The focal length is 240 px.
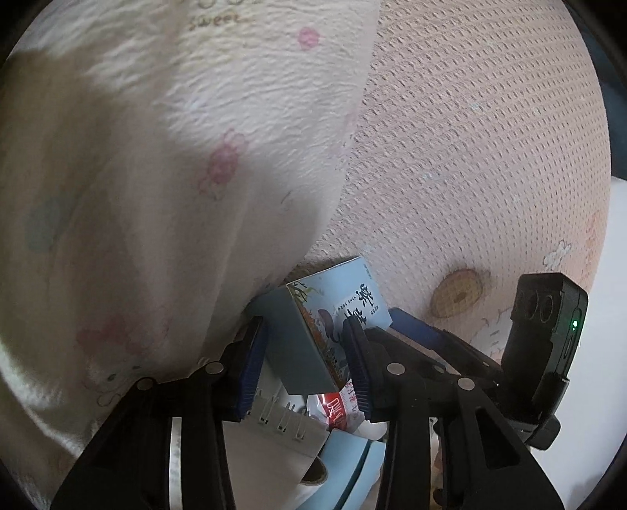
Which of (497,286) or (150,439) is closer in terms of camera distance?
(150,439)

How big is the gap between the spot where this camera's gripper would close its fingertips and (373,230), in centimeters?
8.6

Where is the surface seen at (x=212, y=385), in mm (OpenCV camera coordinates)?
(-32, 40, 67)

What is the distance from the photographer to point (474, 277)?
190 millimetres

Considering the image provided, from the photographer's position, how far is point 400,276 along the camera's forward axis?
190 mm

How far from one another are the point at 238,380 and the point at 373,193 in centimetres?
14.0

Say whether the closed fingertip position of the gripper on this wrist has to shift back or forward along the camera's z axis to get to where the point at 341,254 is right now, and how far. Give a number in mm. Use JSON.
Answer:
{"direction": "forward", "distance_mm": 49}

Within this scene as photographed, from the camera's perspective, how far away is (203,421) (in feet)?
0.169

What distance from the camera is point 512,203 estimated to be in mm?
146

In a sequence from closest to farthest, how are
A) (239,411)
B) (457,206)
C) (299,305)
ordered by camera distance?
(239,411) → (299,305) → (457,206)

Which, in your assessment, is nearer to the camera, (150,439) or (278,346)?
(150,439)

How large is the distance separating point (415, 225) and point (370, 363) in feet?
0.400

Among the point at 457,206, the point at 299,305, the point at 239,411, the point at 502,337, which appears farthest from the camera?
the point at 502,337

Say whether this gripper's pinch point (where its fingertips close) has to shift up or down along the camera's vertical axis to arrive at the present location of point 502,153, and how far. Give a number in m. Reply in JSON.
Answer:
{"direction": "up", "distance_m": 0.118}

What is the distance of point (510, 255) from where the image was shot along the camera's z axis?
174mm

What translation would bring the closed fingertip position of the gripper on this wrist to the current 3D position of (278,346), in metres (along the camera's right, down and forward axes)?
(-0.016, 0.009, -0.012)

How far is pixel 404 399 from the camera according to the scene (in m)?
0.061

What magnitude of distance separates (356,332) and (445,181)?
0.412 ft

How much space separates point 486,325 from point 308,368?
0.869ft

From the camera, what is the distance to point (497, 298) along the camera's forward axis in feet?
0.693

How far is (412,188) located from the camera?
15.3 cm

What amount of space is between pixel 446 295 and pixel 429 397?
16.5 centimetres

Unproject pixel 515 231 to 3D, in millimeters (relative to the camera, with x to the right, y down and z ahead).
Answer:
(189, -29, 160)

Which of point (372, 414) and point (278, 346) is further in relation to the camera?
point (278, 346)

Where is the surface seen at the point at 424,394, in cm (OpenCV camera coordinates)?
(3.7, 4.2, 6.2)

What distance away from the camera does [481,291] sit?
201mm
